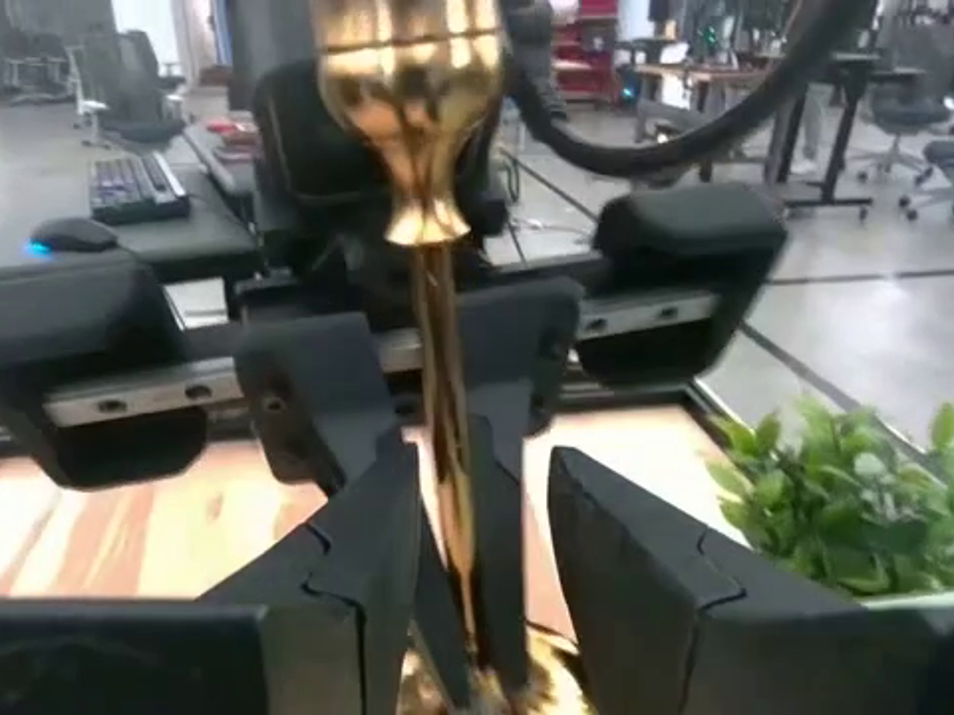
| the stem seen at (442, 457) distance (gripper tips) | 13mm |
